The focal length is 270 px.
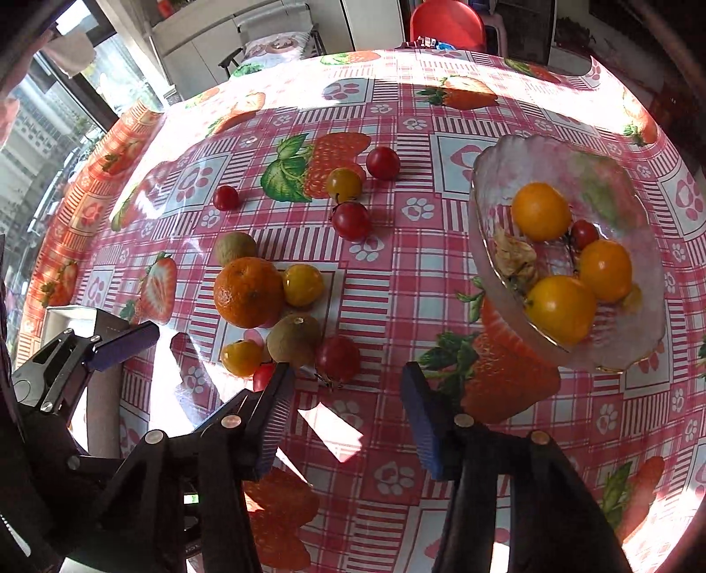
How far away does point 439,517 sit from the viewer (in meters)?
0.10

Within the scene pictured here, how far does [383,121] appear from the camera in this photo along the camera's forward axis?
0.19 metres

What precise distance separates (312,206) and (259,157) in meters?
0.09

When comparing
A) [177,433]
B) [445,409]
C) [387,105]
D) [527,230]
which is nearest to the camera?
[445,409]

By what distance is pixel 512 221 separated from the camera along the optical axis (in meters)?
0.14

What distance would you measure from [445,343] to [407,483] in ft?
0.24

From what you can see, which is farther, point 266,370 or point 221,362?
point 221,362

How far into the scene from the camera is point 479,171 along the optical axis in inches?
3.87

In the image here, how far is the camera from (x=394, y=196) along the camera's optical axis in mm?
163

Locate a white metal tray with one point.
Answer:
(60, 315)

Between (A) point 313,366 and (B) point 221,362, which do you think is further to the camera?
(B) point 221,362

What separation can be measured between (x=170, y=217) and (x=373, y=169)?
18.9cm

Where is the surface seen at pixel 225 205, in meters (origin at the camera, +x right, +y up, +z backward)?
(-0.091, 0.072, -0.180)

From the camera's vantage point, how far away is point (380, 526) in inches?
4.03

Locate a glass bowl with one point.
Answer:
[498,167]

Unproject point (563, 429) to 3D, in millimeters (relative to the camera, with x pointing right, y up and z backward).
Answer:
(115, -68, -97)

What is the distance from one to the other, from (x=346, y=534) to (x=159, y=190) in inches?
13.86

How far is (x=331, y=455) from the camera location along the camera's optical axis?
12.1 cm

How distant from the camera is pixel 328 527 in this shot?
10.6 centimetres

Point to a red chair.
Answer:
(448, 22)
